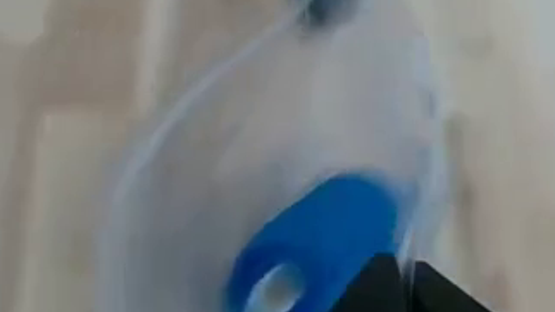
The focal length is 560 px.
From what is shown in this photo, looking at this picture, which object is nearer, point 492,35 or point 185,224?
point 185,224

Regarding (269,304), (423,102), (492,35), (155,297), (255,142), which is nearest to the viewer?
(269,304)

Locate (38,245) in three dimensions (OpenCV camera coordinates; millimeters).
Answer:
(-106, 41, 265)

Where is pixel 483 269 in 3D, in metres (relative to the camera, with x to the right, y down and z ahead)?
(0.118, 0.065, 0.304)

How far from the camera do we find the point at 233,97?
0.316m

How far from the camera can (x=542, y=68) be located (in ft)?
1.233

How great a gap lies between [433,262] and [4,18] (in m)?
0.259

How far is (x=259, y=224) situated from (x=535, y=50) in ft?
0.787

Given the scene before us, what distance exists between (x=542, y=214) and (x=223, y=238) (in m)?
0.195

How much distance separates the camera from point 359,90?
0.336m

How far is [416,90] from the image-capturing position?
345 millimetres

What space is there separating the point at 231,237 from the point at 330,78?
0.114 metres

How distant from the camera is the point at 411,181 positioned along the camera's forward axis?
318 millimetres

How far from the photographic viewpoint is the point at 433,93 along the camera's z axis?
0.346 m

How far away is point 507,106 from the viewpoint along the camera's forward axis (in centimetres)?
35.5

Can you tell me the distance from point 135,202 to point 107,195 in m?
0.013

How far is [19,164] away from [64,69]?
5.5 centimetres

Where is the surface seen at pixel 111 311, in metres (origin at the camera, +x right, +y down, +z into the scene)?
(-0.074, 0.070, 0.259)

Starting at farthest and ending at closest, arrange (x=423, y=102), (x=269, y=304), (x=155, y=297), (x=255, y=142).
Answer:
(x=423, y=102), (x=255, y=142), (x=155, y=297), (x=269, y=304)

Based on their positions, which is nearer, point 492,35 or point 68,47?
point 68,47

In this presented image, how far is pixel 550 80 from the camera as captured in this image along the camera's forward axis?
0.373 m

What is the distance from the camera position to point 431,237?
30.6cm

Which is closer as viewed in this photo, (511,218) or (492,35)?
(511,218)
